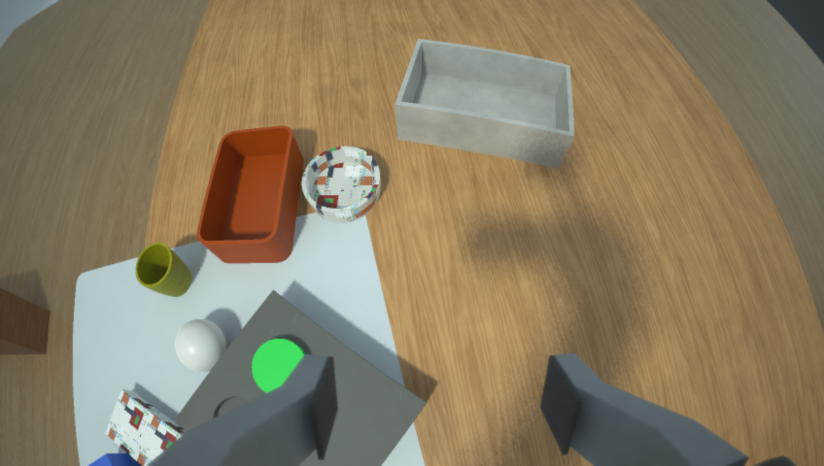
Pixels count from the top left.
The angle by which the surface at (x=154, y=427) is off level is 0 deg.
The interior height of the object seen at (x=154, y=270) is 48 millimeters.
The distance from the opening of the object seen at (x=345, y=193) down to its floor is 24 millimeters.
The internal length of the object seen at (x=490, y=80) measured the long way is 201 millimeters.
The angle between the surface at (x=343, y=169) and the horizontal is 0 deg.
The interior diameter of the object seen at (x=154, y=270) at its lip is 48 millimeters.
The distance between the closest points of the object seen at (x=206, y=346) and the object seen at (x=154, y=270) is 50 millimeters.
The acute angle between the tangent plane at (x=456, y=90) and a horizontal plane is 0 deg.
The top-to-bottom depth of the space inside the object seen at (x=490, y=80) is 60 millimeters.
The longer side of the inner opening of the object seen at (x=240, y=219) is 148 millimeters.
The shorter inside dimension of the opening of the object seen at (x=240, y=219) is 90 millimeters.
